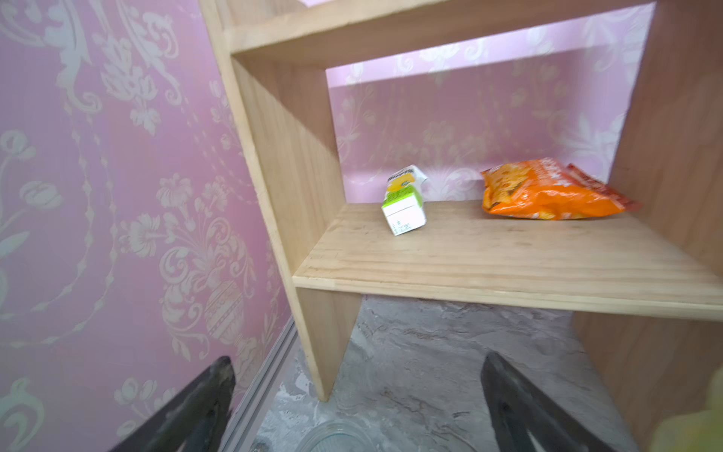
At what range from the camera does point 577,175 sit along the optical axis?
1.043ft

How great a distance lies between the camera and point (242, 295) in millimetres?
451

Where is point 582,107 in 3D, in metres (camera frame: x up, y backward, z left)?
(0.158, -0.374, -0.330)

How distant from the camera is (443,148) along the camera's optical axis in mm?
445

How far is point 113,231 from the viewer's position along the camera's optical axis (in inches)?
10.59

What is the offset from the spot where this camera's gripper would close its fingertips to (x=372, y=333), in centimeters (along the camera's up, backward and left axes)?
(-14.3, -37.6, -2.5)

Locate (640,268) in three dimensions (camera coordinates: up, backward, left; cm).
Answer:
(-3.8, -21.8, -24.3)

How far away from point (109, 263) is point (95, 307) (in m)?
0.041

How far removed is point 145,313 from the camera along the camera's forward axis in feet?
0.976

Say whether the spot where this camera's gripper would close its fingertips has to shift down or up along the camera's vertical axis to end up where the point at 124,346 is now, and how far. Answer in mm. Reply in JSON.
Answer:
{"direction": "down", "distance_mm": 77}

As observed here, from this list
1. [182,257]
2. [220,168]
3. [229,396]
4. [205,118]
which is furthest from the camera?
[220,168]

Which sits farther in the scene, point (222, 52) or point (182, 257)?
point (182, 257)

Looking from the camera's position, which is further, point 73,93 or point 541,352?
point 541,352

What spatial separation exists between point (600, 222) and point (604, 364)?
0.625 feet

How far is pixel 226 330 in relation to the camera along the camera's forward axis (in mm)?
414

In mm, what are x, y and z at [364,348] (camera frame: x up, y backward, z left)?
(-208, -445, -10)

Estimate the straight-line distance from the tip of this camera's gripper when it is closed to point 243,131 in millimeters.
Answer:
204

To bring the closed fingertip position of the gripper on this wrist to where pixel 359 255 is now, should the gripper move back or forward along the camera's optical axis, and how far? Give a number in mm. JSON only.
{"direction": "forward", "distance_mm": 205}

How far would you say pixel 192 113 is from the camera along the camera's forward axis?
0.360 m

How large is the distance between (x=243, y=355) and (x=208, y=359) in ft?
0.262

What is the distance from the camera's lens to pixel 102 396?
257mm

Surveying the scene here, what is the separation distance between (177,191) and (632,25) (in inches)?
24.74

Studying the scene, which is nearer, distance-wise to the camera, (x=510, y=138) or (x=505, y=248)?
(x=505, y=248)

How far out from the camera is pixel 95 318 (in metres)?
0.253

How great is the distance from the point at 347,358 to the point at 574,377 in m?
0.329

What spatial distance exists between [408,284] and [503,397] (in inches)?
6.47

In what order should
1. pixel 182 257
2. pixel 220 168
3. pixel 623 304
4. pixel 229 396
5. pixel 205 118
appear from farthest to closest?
pixel 220 168, pixel 205 118, pixel 182 257, pixel 623 304, pixel 229 396
